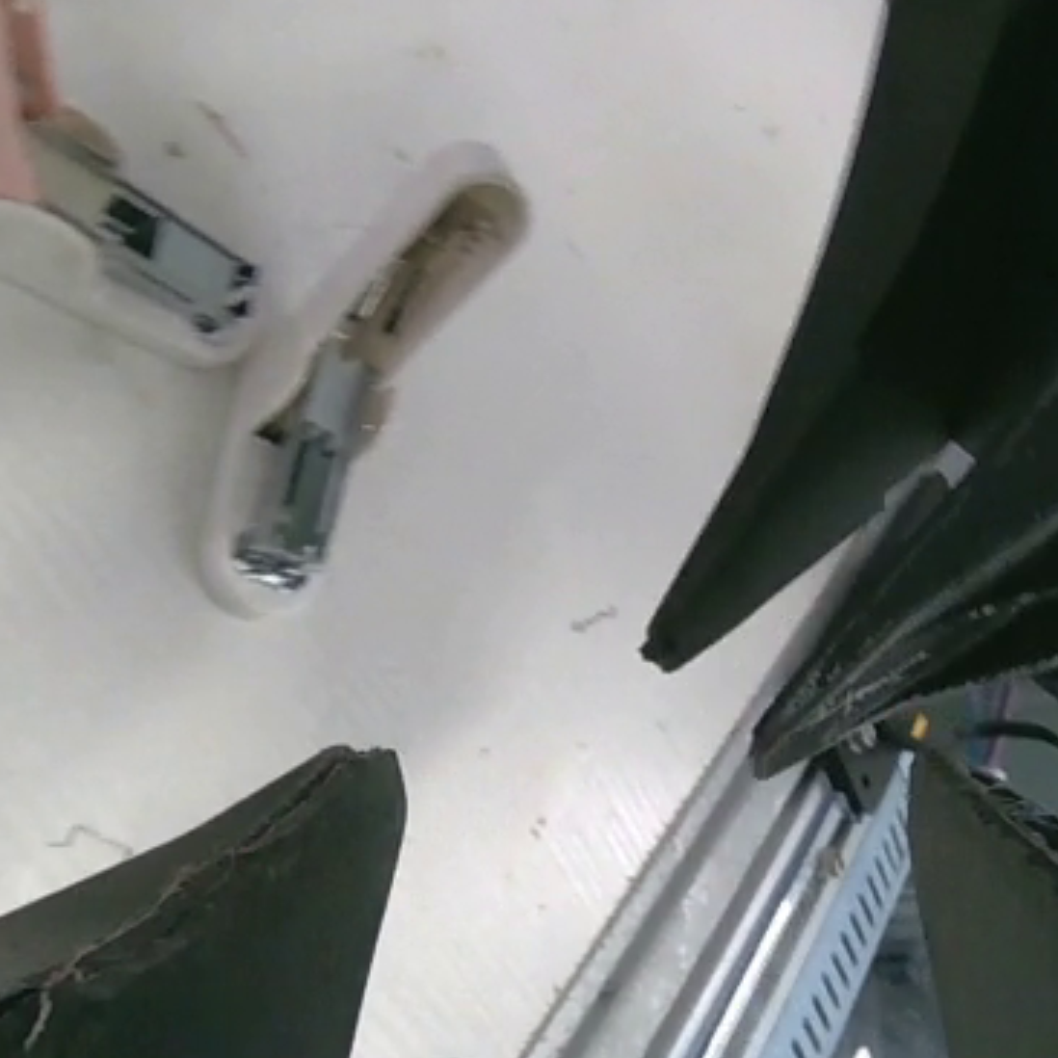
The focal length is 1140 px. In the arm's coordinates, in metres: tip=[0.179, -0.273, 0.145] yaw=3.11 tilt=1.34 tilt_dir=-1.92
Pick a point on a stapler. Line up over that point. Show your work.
Stapler: at (316, 377)
Going straight down, the gripper lands at: (130, 832)
Error right in the picture ~ 0.015 m
Error up in the picture ~ 0.101 m
Picture right, in the arm's axes = (cos(yaw), sin(yaw)) = (cos(3.11), sin(3.11)) = (-1.000, 0.032)
Picture up, in the arm's axes = (-sin(yaw), cos(yaw)) = (-0.032, -1.000)
Move = error right * picture right + error up * picture up = 0.015 * (-1.000, 0.032) + 0.101 * (-0.032, -1.000) = (-0.018, -0.101) m
Goal = tip + move = (0.179, -0.273) + (-0.018, -0.101) = (0.161, -0.374) m
Distance to move = sqrt((-0.018)**2 + (-0.101)**2) = 0.103 m
Lined up before the move (within 0.02 m)? 0.103 >= 0.02, so no
